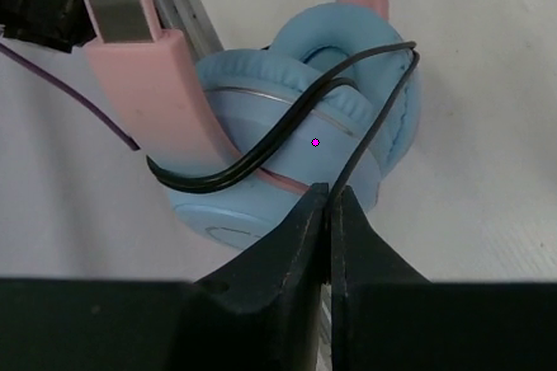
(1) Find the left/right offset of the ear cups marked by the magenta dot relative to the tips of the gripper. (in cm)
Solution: 0.6 cm left or so.
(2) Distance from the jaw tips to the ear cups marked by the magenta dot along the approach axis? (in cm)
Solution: 1.6 cm or so.
